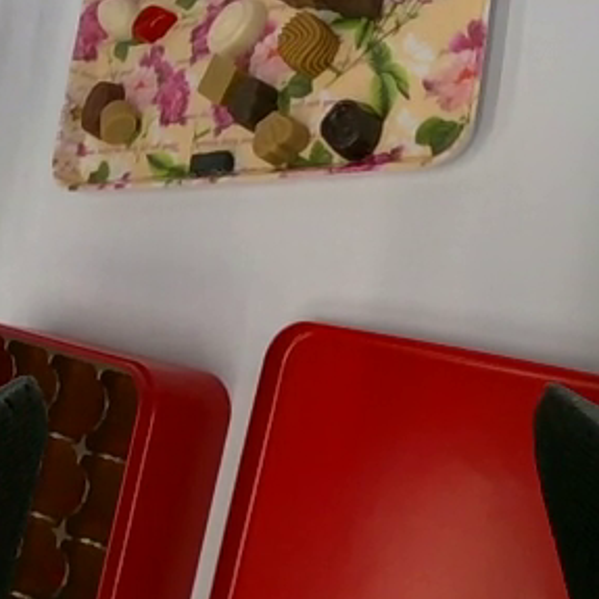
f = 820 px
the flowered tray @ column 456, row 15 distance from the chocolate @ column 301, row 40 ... 7.8 cm.
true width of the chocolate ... 3.0 cm.
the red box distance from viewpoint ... 38.8 cm.
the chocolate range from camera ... 40.7 cm.
